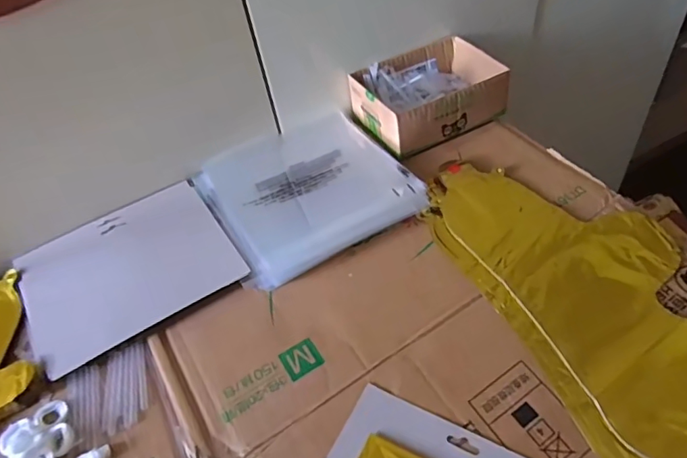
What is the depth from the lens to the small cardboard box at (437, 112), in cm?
69.7
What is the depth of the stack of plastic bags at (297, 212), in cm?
61.7
